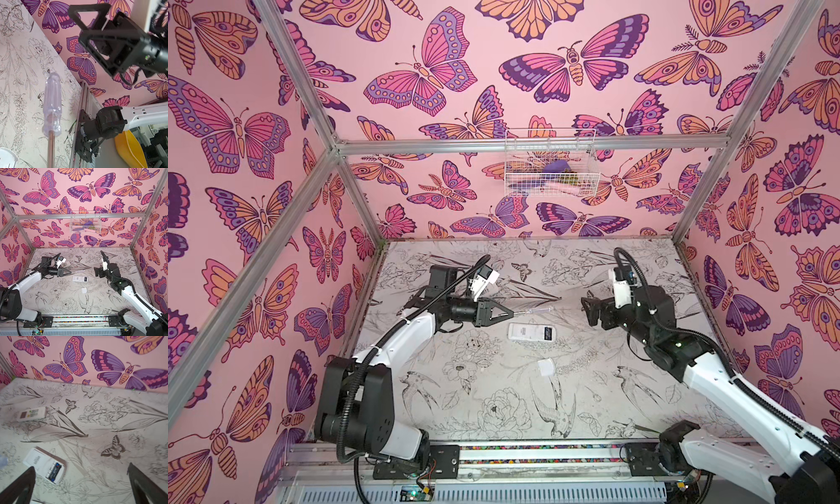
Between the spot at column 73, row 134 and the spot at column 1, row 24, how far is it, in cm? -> roughly 40cm
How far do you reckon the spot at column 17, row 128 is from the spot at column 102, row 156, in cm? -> roughly 41cm
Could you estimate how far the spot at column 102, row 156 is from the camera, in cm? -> roughly 62cm
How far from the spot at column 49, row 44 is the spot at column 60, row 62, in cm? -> roughly 9cm
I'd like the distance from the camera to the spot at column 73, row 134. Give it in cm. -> roughly 52cm
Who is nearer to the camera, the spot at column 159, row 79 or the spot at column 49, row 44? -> the spot at column 49, row 44
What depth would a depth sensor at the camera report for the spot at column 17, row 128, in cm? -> roughly 32cm
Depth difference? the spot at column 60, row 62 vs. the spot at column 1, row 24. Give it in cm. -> roughly 25cm
